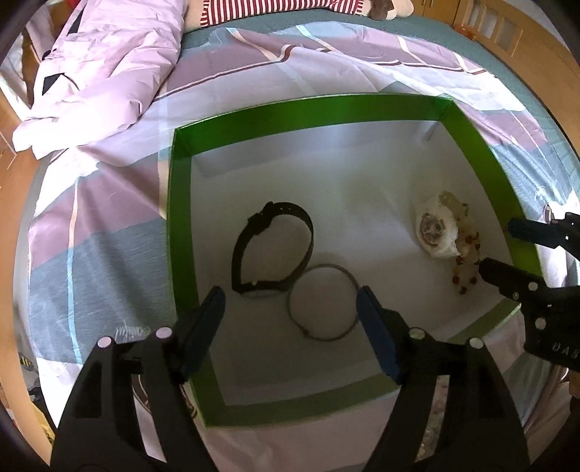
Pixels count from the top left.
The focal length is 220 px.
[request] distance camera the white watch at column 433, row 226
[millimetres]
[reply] 158 millimetres
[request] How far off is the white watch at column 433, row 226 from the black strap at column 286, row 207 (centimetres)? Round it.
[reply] 13 centimetres
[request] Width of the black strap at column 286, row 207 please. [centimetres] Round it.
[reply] 7 centimetres
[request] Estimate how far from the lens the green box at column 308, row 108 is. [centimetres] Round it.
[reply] 16 centimetres
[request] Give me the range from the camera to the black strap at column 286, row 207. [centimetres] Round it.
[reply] 19 centimetres
